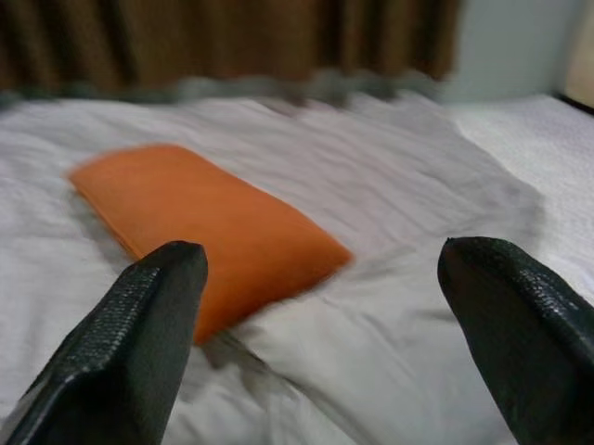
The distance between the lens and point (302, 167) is 32 in.
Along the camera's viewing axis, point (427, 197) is 27 in out.
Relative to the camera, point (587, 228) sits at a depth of 25 in.
